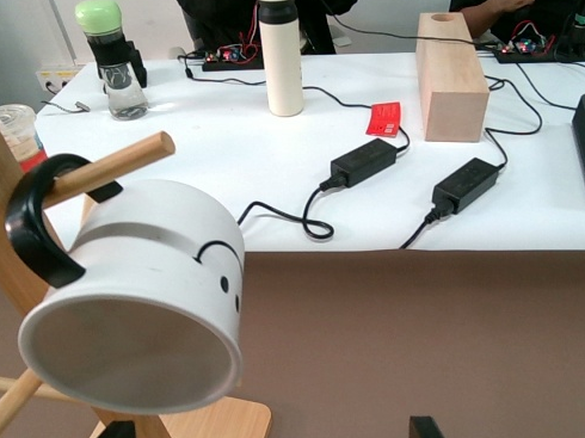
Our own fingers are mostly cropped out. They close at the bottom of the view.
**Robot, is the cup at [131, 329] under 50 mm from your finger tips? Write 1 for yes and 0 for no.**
0

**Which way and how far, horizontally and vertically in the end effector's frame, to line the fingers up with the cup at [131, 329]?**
70 mm left / 23 mm up

